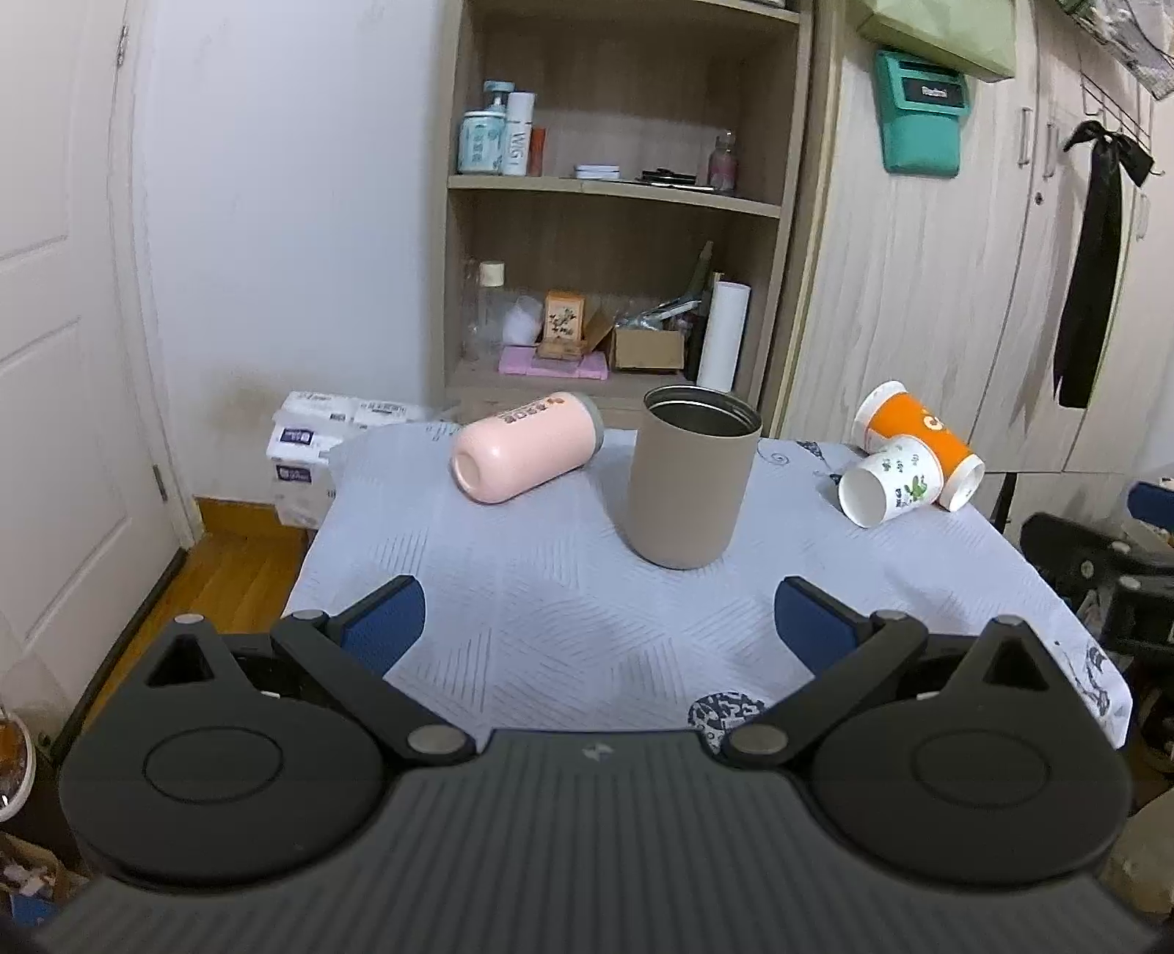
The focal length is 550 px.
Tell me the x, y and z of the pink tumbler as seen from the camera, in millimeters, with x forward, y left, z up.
366, 61, 0
